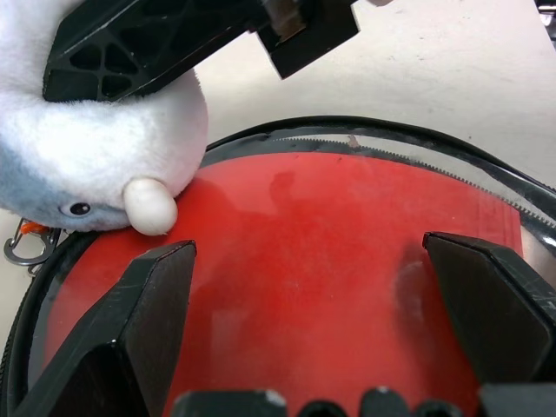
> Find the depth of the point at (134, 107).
about 4.1 in
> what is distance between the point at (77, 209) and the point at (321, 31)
about 3.7 in
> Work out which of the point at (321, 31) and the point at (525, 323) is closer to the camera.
the point at (525, 323)
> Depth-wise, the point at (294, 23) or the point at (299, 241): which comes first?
the point at (294, 23)
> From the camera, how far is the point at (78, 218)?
about 4.5 in
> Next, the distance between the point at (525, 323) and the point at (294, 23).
about 3.5 in
